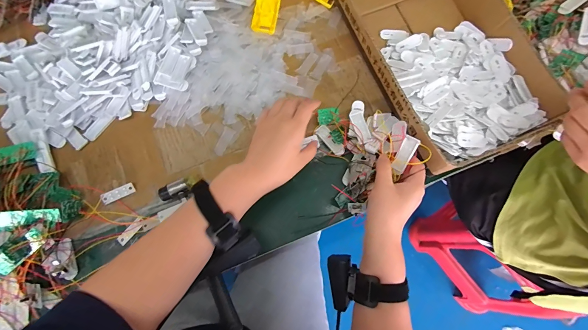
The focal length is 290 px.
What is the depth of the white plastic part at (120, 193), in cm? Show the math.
Edge pixels: (101, 200), (134, 186)
True span ≈ 5.7 cm
Span in the image = √((134 - 101)² + (200 - 186)²) = 36 px
Distance = focal length × true span / span in the image = 290 × 5.7 / 36 = 45.9 cm
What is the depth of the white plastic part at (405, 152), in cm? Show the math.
Edge pixels: (414, 137), (394, 173)
True span ≈ 5.9 cm
Span in the image = √((414 - 394)² + (173 - 137)²) = 41 px
Distance = focal length × true span / span in the image = 290 × 5.9 / 41 = 41.7 cm
